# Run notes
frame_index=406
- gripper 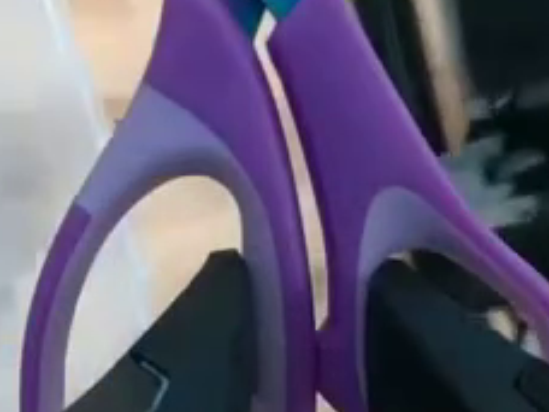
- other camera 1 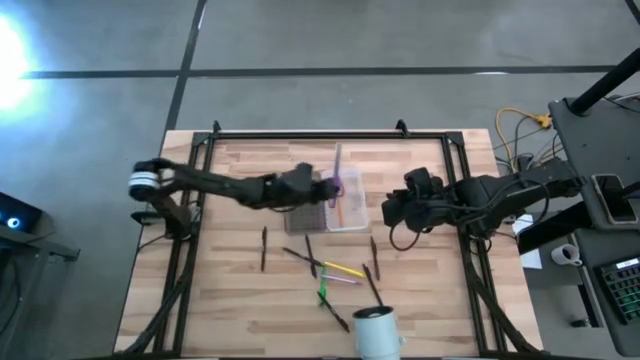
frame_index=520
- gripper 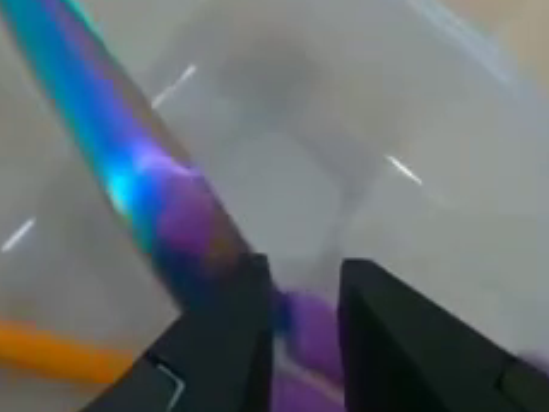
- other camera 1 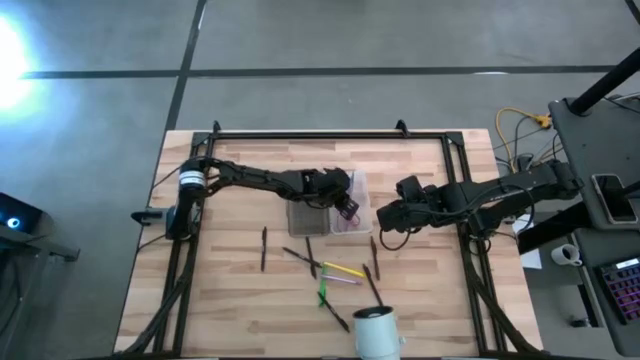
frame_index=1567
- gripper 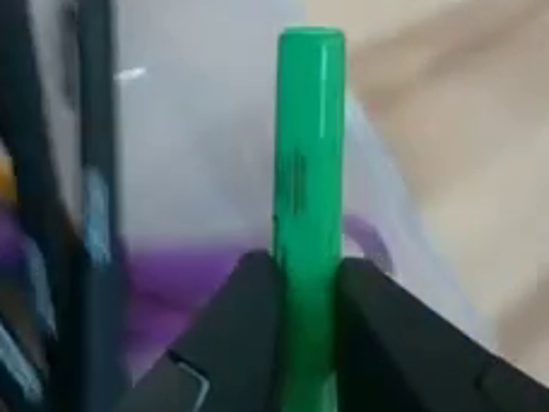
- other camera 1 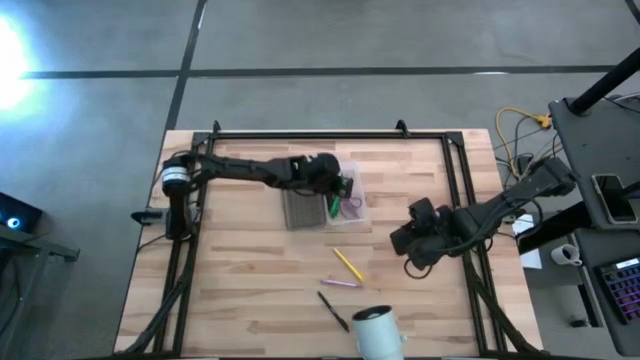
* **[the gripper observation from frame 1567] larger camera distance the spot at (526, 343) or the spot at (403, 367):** the spot at (526, 343)
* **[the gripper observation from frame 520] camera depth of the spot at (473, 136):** 8 inches
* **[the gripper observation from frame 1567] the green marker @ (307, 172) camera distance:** 4 inches
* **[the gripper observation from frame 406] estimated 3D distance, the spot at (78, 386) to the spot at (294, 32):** 8 inches
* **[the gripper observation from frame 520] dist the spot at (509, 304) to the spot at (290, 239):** 2 inches
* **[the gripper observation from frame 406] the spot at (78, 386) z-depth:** 10 inches
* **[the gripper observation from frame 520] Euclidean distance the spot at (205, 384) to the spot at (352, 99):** 5 inches
